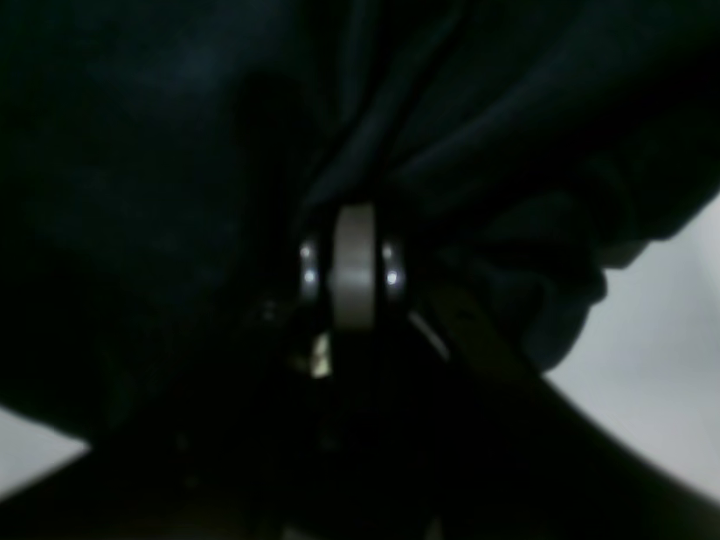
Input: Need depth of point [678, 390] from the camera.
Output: 142 millimetres.
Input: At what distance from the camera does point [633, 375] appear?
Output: 144 millimetres.
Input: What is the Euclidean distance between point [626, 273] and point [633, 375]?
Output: 31 millimetres.
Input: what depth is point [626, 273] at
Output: 148 millimetres.
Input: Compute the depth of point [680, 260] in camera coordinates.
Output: 147 millimetres.
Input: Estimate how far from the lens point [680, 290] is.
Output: 145 millimetres.
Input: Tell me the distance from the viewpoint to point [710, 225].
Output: 147 millimetres.
